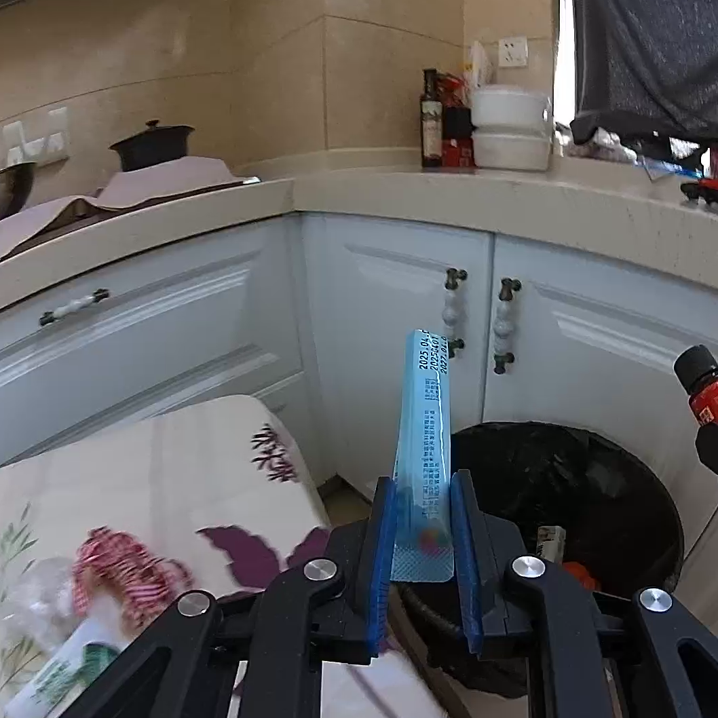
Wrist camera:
Not the length, the width: how wide is the light blue tube (mm)? Answer in a sentence.
The real width of the light blue tube is roughly 17 millimetres.

What is the Euclidean distance between the dark pot at (154, 146) and the light blue tube at (422, 547) (mm)? Answer in a sentence.
Measured in 3D, the distance from the dark pot at (154, 146) to the light blue tube at (422, 547) is 903 millimetres.

Is the dark pot at (154, 146) nearer the camera than the light blue tube, or is it the reverse? Answer in a sentence.
In the depth comparison of the dark pot at (154, 146) and the light blue tube, the closer one is the light blue tube.

